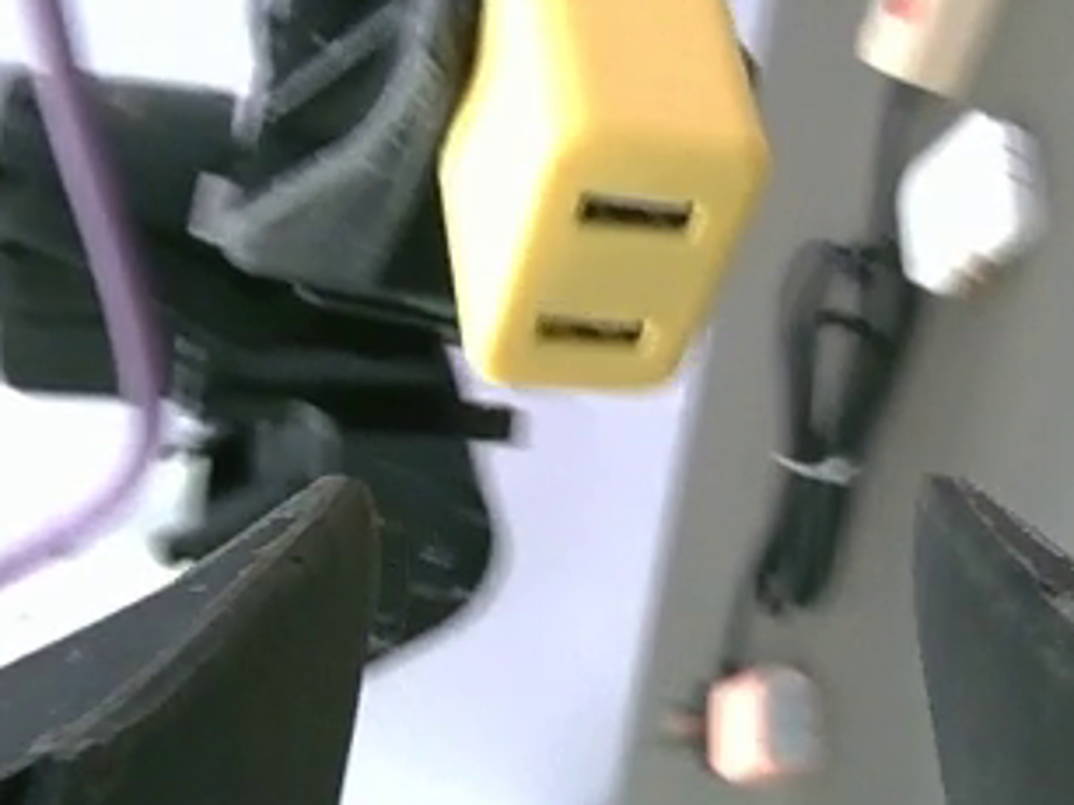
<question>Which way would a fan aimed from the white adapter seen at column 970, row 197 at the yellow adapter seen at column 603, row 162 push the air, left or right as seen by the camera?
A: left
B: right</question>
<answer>A</answer>
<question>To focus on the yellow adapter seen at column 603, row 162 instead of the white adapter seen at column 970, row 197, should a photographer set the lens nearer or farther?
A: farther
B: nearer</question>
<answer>B</answer>
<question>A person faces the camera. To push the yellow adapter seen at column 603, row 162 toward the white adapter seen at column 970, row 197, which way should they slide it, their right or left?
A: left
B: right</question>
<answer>A</answer>
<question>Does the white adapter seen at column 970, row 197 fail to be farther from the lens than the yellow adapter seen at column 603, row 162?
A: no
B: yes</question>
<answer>A</answer>
